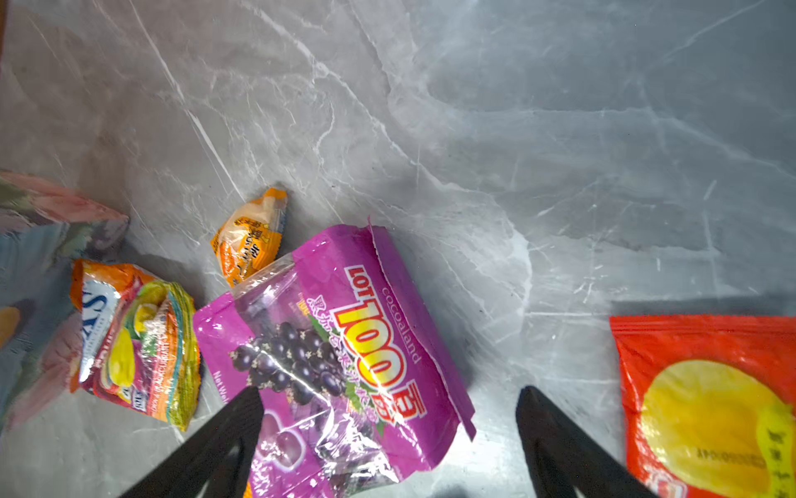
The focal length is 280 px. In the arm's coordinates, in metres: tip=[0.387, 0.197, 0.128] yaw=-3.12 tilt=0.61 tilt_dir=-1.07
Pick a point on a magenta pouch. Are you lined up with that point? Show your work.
Magenta pouch: at (321, 333)
Going straight down, the gripper lands at: (427, 348)
Offset right in the picture ≈ -0.057 m
Offset up in the picture ≈ 0.008 m
Picture right, in the arm's axes = (cos(yaw), sin(yaw)) = (cos(-3.12), sin(-3.12)) = (-1.000, -0.022)
Picture up, in the arm's axes = (-sin(yaw), cos(yaw)) = (0.022, -1.000)
Move = offset right × picture right + offset up × picture up = -0.057 × (-1.000, -0.022) + 0.008 × (0.022, -1.000) = (0.057, -0.007) m
Goal = tip + move = (0.387, 0.197) + (0.057, -0.007) = (0.444, 0.190) m
Distance to move = √(0.057² + (-0.007)²) = 0.057 m
Lined up (within 0.02 m)? 0.057 ≥ 0.02, so no
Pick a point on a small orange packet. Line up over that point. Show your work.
Small orange packet: at (247, 241)
Going straight down, the gripper lands at: (427, 348)
Offset right in the picture ≈ -0.144 m
Offset up in the picture ≈ 0.061 m
Picture right, in the arm's axes = (cos(yaw), sin(yaw)) = (cos(-3.12), sin(-3.12)) = (-1.000, -0.022)
Picture up, in the arm's axes = (-sin(yaw), cos(yaw)) = (0.022, -1.000)
Move = offset right × picture right + offset up × picture up = -0.144 × (-1.000, -0.022) + 0.061 × (0.022, -1.000) = (0.145, -0.058) m
Goal = tip + move = (0.387, 0.197) + (0.145, -0.058) = (0.532, 0.139) m
Distance to move = √(0.145² + (-0.058)²) = 0.156 m
Lined up before moving (within 0.02 m)? 0.156 ≥ 0.02, so no
